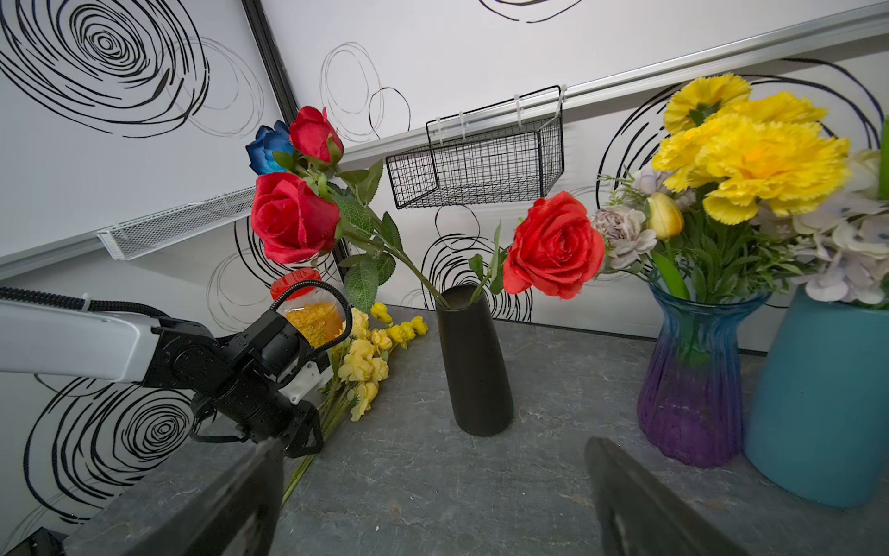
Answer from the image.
In a horizontally flipped copy of this photo, which side of the blue rose at x=273, y=140 would the vase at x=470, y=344 be on: left or right?
1: right
2: left
Answer: 2
Swinging the camera left or right would put the blue rose at x=273, y=140 closer to the centre of view. Which is it?
1: right
2: left
Answer: 2
In a y-up frame laid over the photo, is the y component of the offset vector from the blue rose at x=273, y=140 toward the vase positive or negative?
1: positive
2: negative
Answer: 2
Which of the blue rose at x=273, y=140 or the vase leaves more empty space between itself and the bottom of the image?
1: the blue rose
2: the vase
Answer: 1
